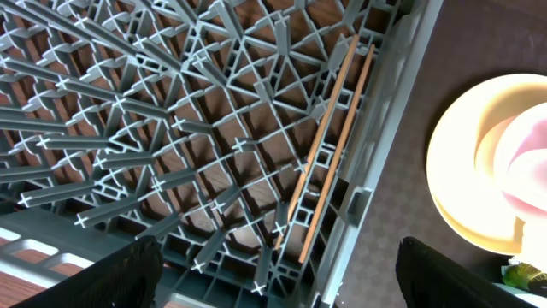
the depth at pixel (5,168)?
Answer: Approximately 322 mm.
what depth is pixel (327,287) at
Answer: Approximately 218 mm.
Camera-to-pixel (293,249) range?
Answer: Approximately 312 mm.
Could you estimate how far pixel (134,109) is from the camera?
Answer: Approximately 299 mm.
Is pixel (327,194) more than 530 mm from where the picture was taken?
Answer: Nope.
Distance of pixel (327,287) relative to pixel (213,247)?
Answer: Approximately 125 mm.
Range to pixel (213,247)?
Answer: Approximately 286 mm.
